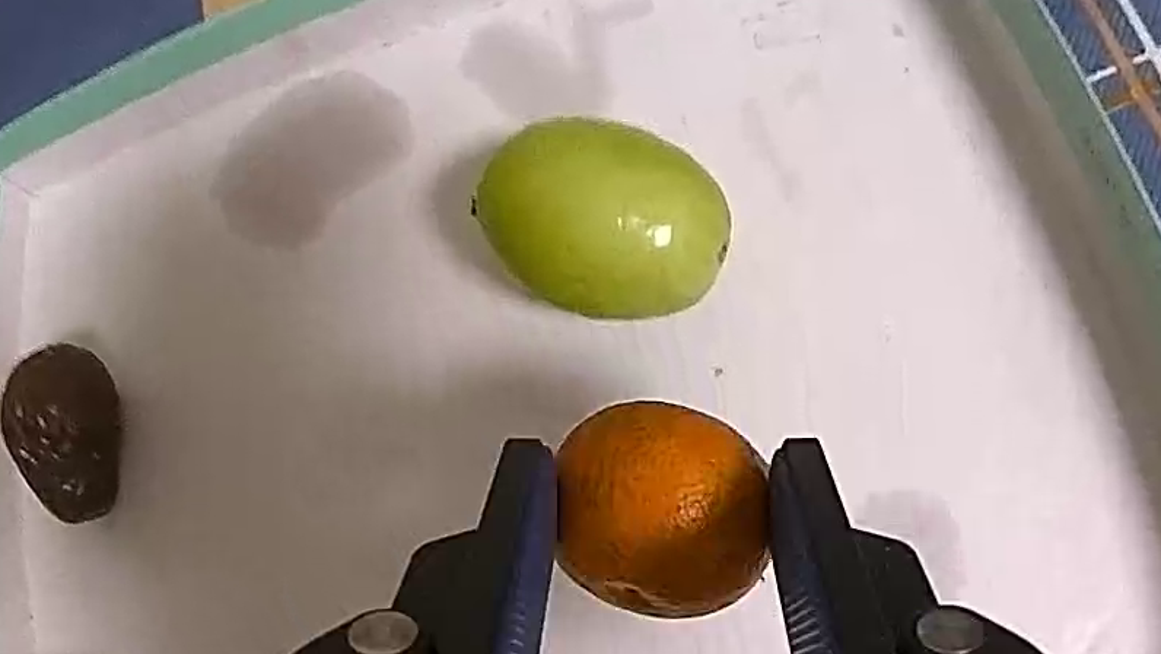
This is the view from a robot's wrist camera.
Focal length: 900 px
From the camera's viewpoint, on which side of the green fruit at column 595, row 216 is the dark brown fruit at column 60, row 408 not located: left or right?
A. left B. right
-> B.
An arrow drawn on the photo from the dark brown fruit at column 60, row 408 to the orange at column 659, row 494 points which way horizontally, left or right?
A. left B. right
-> B.
If a ripple spread out evenly in all directions from the camera, which object would it pass first, the orange at column 659, row 494 or the dark brown fruit at column 60, row 408?
A. the dark brown fruit B. the orange
-> B.
If the photo were read like a map with north at the top, which of the green fruit at column 595, row 216 or the dark brown fruit at column 60, row 408 would be further north?
A. the green fruit B. the dark brown fruit
-> A.
Towing the orange at column 659, row 494 and the dark brown fruit at column 60, row 408 away from the lens together, is the orange at column 659, row 494 the trailing one?
A. no B. yes
-> B.
